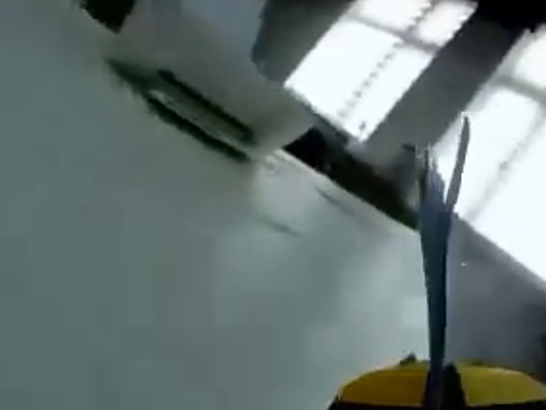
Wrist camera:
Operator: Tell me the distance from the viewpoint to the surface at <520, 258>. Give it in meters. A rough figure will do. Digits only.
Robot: 2.16
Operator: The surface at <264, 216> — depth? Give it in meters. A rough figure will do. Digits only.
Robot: 0.55
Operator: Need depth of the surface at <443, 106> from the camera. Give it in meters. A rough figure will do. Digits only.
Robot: 3.00
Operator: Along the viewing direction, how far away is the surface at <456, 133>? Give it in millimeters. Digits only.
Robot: 2816
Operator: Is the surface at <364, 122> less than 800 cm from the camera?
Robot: yes
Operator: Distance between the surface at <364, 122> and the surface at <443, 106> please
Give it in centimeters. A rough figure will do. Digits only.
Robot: 77
